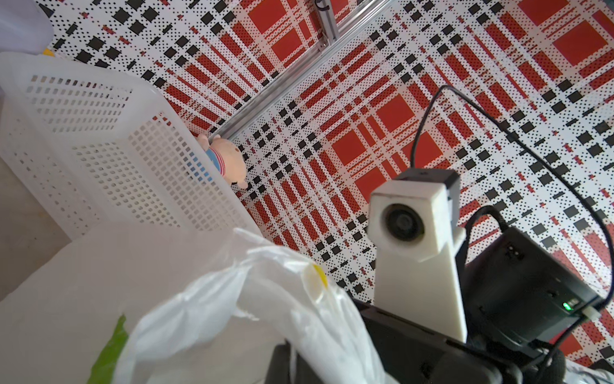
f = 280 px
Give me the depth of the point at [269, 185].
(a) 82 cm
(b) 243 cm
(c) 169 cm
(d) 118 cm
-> (a) 82 cm
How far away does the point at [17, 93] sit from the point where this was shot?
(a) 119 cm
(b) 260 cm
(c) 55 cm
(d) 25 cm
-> (d) 25 cm
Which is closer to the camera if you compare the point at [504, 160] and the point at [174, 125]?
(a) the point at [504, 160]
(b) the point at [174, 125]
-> (b) the point at [174, 125]
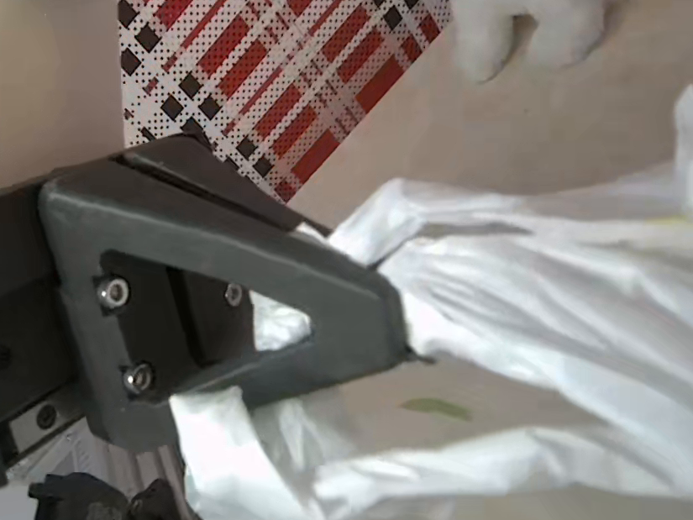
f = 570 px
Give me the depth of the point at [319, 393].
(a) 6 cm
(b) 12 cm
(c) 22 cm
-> (b) 12 cm
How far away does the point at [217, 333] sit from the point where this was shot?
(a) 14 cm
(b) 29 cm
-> (a) 14 cm
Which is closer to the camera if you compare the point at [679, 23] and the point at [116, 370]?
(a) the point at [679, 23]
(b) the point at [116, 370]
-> (b) the point at [116, 370]
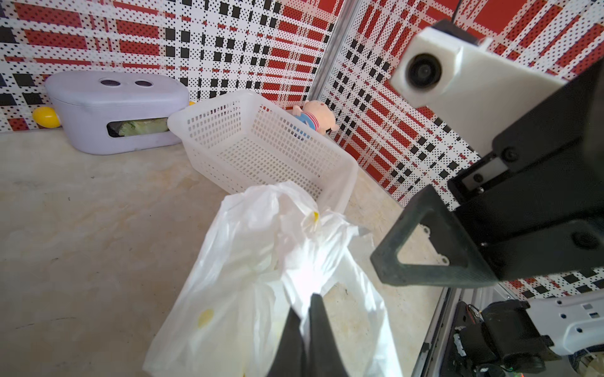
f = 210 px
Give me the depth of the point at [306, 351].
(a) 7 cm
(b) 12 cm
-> (a) 7 cm
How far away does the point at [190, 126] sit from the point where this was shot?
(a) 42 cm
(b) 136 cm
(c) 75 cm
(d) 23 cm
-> (a) 42 cm
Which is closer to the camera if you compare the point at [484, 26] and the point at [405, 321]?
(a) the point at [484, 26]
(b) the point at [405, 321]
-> (b) the point at [405, 321]
